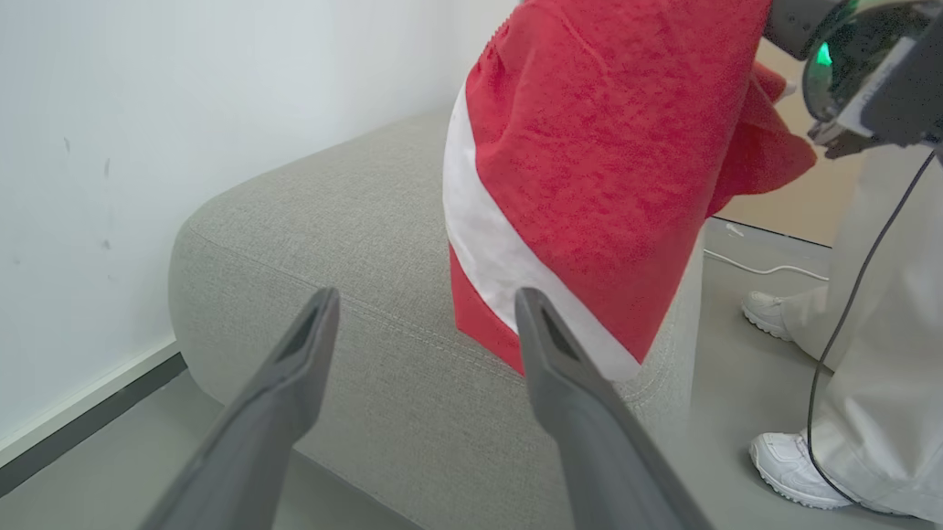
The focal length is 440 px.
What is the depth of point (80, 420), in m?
0.59
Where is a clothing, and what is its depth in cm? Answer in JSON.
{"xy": [619, 129], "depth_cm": 19.8}
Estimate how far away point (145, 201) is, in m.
0.58
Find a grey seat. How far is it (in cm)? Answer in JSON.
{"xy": [428, 435], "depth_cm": 38.3}
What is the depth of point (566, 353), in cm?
9.6
